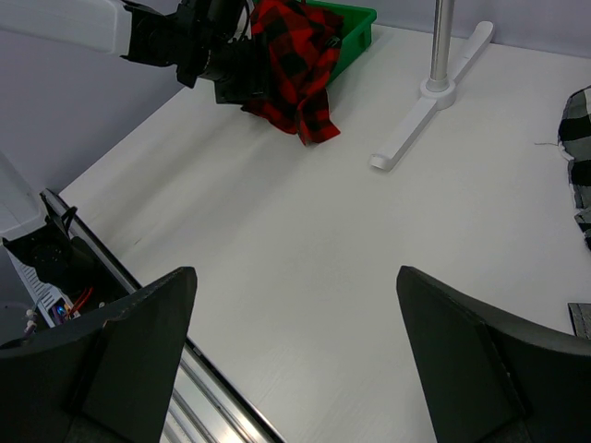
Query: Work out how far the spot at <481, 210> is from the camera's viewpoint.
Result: It's about 0.468 metres away.
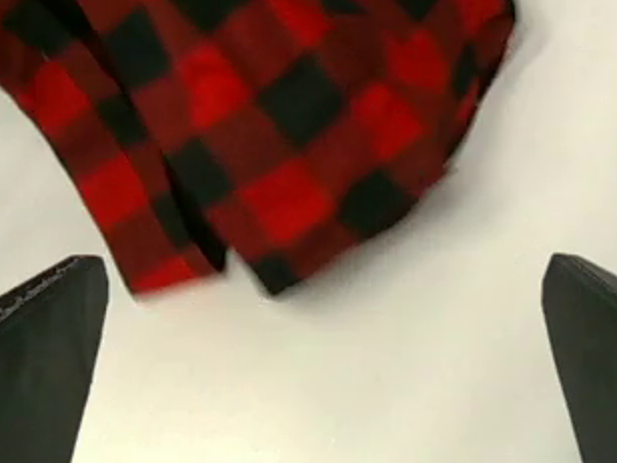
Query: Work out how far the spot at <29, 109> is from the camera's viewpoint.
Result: It's about 0.497 metres away.
